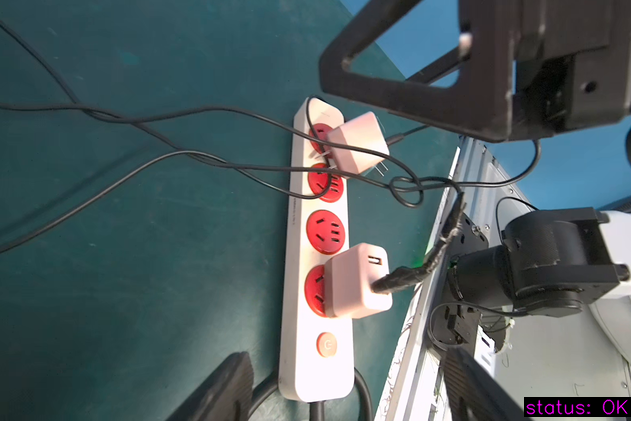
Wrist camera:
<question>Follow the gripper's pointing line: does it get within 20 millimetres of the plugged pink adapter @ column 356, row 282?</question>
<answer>No</answer>
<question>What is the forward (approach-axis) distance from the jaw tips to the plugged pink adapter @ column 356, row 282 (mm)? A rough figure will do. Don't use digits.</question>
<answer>Sixty-six millimetres</answer>
